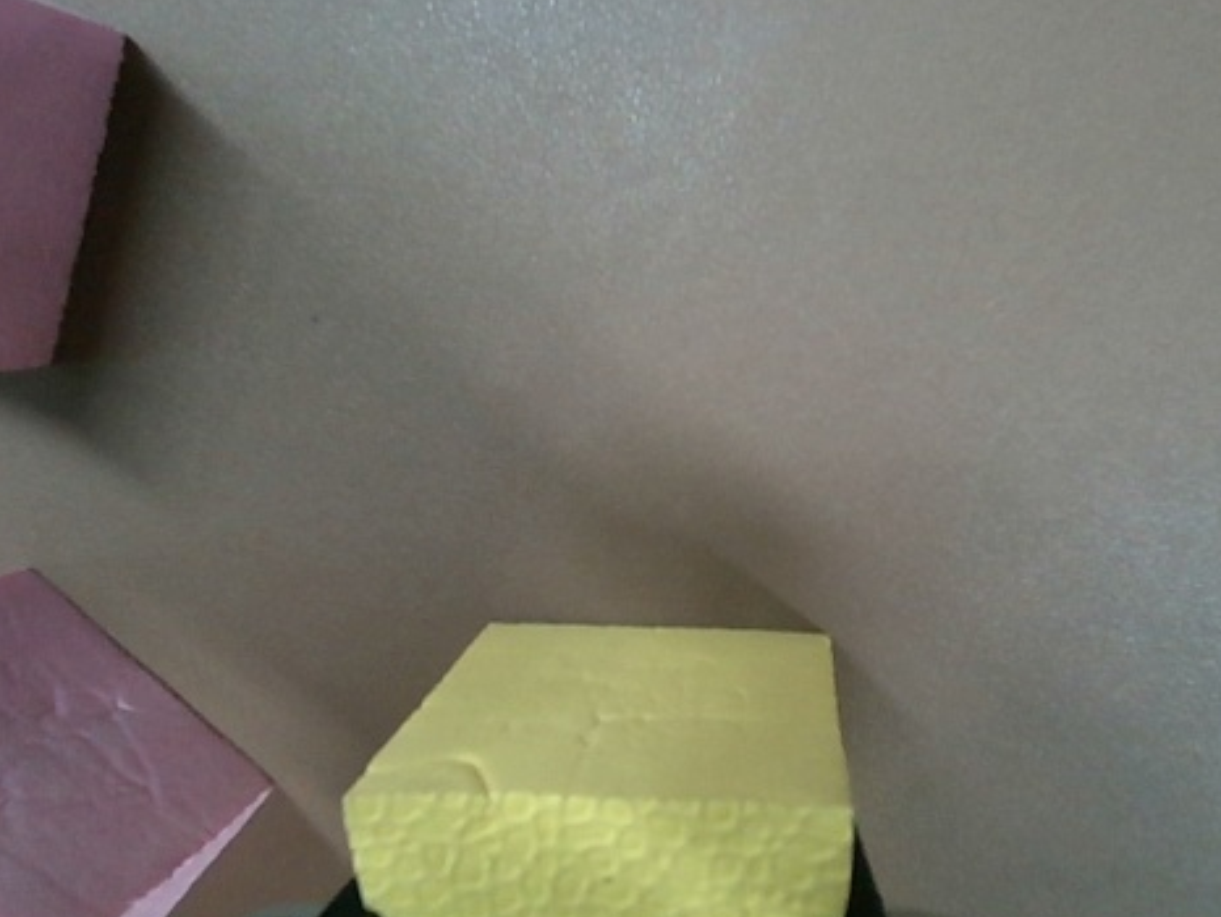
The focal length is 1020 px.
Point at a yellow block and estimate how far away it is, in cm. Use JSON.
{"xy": [598, 834], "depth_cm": 11.5}
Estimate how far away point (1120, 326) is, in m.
0.159
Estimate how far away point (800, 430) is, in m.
0.168
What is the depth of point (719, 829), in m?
0.114
